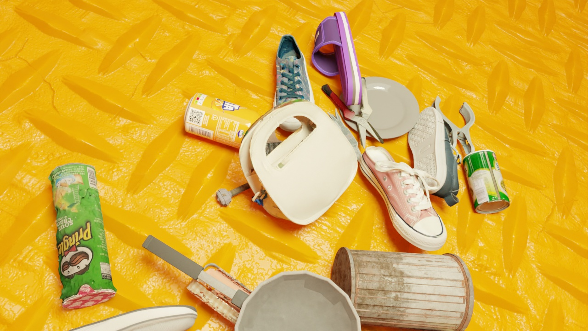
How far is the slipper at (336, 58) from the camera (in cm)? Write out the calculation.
Edges: (328, 16), (348, 106)
True span across the line of sight ~ 20.3 cm
Apparent span = sqrt((348 - 328)**2 + (106 - 16)**2) = 92 px
Focal length ~ 420 px
Distance = focal length * true span / apparent span = 420 * 20.3 / 92 = 92.7 cm
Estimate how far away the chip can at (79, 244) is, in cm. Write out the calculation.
Edges: (66, 164), (90, 306)
True span across the line of sight ~ 22.4 cm
Apparent span = sqrt((90 - 66)**2 + (306 - 164)**2) = 144 px
Distance = focal length * true span / apparent span = 420 * 22.4 / 144 = 65.3 cm
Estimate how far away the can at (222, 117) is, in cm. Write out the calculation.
Edges: (186, 107), (249, 127)
True span across the line of sight ~ 12.7 cm
Apparent span = sqrt((249 - 186)**2 + (127 - 107)**2) = 66 px
Distance = focal length * true span / apparent span = 420 * 12.7 / 66 = 80.8 cm
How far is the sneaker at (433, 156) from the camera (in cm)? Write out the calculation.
Edges: (421, 111), (452, 206)
True span across the line of sight ~ 20.6 cm
Apparent span = sqrt((452 - 421)**2 + (206 - 111)**2) = 100 px
Distance = focal length * true span / apparent span = 420 * 20.6 / 100 = 86.5 cm
